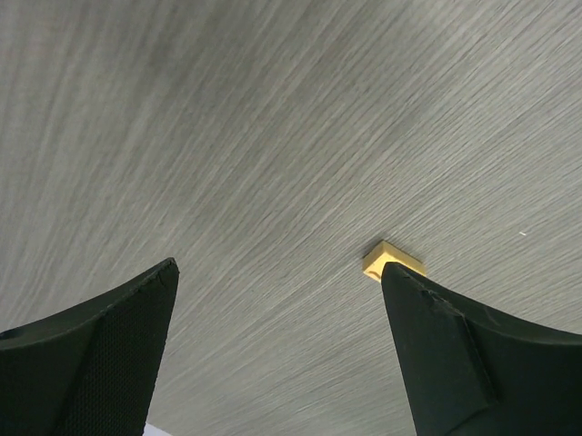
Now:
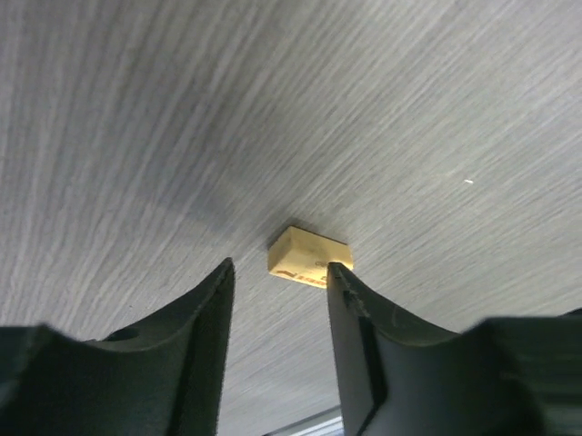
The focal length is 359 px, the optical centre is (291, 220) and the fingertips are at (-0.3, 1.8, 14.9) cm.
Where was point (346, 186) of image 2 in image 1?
[433, 221]
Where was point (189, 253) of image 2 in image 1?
[312, 253]
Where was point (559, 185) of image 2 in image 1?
out of view
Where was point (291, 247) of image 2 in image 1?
[382, 254]
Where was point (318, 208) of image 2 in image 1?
[411, 234]
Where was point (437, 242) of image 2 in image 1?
[496, 281]
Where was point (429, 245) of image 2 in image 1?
[489, 283]
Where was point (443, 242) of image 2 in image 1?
[500, 282]
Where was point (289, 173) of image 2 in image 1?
[398, 204]
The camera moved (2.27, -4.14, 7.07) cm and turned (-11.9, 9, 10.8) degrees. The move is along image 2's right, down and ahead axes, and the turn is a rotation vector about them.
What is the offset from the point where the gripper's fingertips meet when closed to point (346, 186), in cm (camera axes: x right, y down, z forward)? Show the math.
Same point in image 1: (433, 221)
Lens distortion: small
Without the rotation = (433, 221) rotated by (11.9, -9, -10.8) degrees = (365, 126)
Parallax in y = 126 - 186 = -60 px
Pixels from centre = 126 - 220 = -94 px
Depth = (focal length * move down - pixels from centre * move ahead) / parallax = (359 * (-4.14) - (-94) * 7.07) / (-60) = (-1486.26 - (-664.58)) / (-60) = -821.68 / (-60) = 13.7 cm
Right of the camera = (x - centre x) * depth / focal length = (346 - 291) * 13.7 / 359 = 2.1 cm
Down from the camera = (y - centre y) * depth / focal length = (186 - 220) * 13.7 / 359 = -1.3 cm
Offset = (right, down, depth) - fingertips = (2.1, -1.3, 13.7) - (-0.3, 1.8, 14.9) = (2.4, -3.1, -1.2) cm
Between the fingers? no
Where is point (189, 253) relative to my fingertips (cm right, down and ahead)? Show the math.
Same point in image 1: (312, 253)
Lens distortion: small
Without the rotation = (312, 253) rotated by (11.9, -9, -10.8) degrees = (254, 179)
Parallax in y = 179 - 253 = -74 px
Pixels from centre = 179 - 220 = -41 px
Depth = (focal length * move down - pixels from centre * move ahead) / parallax = (359 * (-4.14) - (-41) * 7.07) / (-74) = (-1486.26 - (-289.87)) / (-74) = -1196.39 / (-74) = 16.2 cm
Right of the camera = (x - centre x) * depth / focal length = (189 - 291) * 16.2 / 359 = -4.6 cm
Down from the camera = (y - centre y) * depth / focal length = (253 - 220) * 16.2 / 359 = 1.5 cm
Offset = (right, down, depth) - fingertips = (-4.6, 1.5, 16.2) - (-0.3, 1.8, 14.9) = (-4.3, -0.3, 1.3) cm
Between the fingers? maybe
